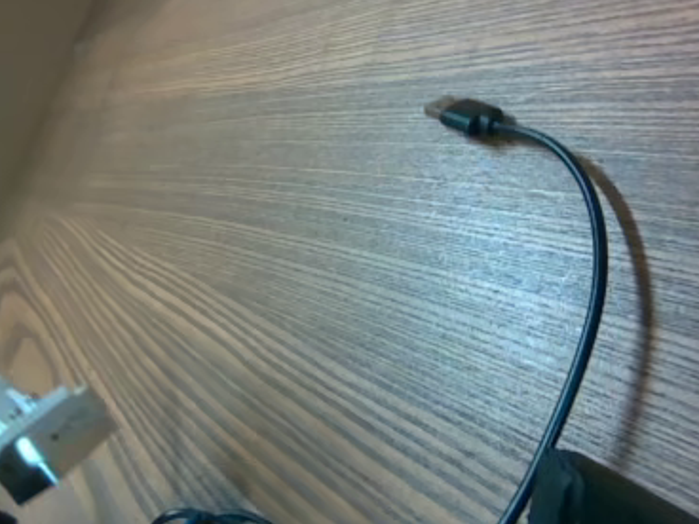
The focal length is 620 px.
1. Please report the distance between the lens and the plug at pixel (x=466, y=116). Answer in inches. Reply in plain English.
Looking through the camera, the plug at pixel (x=466, y=116) is about 9 inches away.
2. Quick check: how far is pixel (x=78, y=500) from the plug at pixel (x=466, y=116) in inches? Reply in plain English.
The direct distance between pixel (x=78, y=500) and the plug at pixel (x=466, y=116) works out to 12 inches.
3. what is distance of pixel (x=78, y=500) to the camera
Answer in inches. Reply in plain English.
Pixel (x=78, y=500) is at a depth of 14 inches.
4. From the camera's point of view, is pixel (x=449, y=44) or pixel (x=217, y=56) farther away? Reply in plain English.
Measured from the camera, the farther of pixel (x=217, y=56) and pixel (x=449, y=44) is pixel (x=217, y=56).
5. Quick one: depth of pixel (x=52, y=99) in inches? Reply in plain English.
Seen from the camera, pixel (x=52, y=99) lies at a depth of 31 inches.
6. How much extra distance from the camera does pixel (x=95, y=230) have compared with pixel (x=523, y=418) in inches? Reply in plain English.
Taking pixel (x=523, y=418) as the reference, pixel (x=95, y=230) is farther away by 12 inches.
